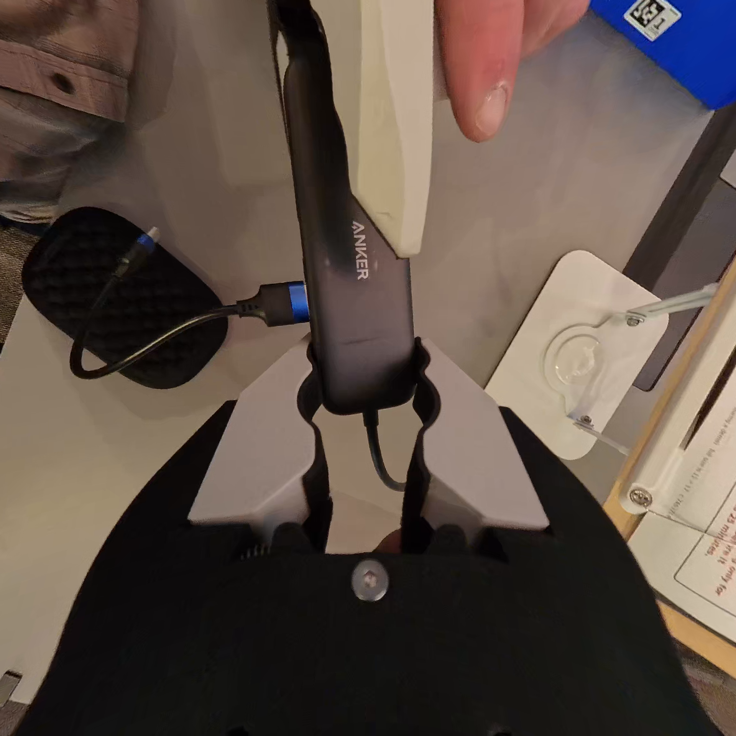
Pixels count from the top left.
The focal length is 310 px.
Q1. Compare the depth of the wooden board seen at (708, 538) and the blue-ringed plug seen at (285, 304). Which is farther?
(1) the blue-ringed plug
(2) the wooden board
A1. 2

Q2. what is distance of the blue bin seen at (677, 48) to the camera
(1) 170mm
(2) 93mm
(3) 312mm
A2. 3

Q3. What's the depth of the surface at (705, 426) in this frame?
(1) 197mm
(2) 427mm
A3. 1

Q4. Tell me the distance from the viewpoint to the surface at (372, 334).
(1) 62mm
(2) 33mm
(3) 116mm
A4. 3

